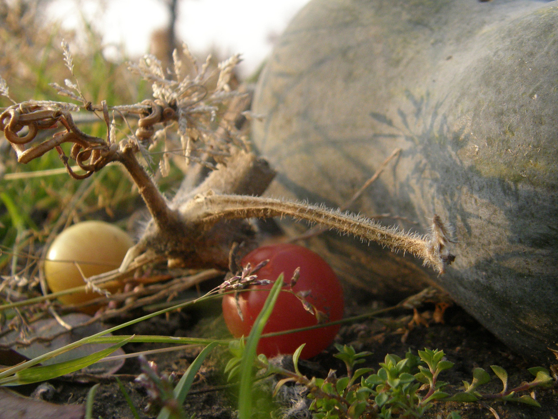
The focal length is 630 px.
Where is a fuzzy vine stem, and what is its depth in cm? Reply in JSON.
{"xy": [333, 220], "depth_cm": 13.0}
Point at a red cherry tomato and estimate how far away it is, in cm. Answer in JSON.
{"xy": [287, 301], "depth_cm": 14.2}
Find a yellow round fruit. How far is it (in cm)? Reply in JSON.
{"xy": [84, 254], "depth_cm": 17.6}
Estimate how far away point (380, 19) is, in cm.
17.6
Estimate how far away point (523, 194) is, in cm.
12.3
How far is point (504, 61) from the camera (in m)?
0.13
